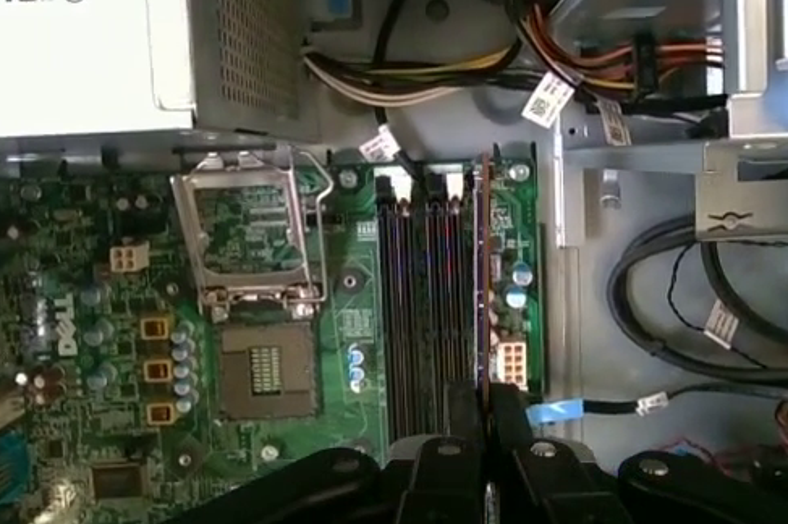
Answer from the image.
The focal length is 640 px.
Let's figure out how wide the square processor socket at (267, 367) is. The width of the square processor socket at (267, 367) is 4.0 cm.
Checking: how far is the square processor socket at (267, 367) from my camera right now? The distance between the lens and the square processor socket at (267, 367) is 27.3 cm.
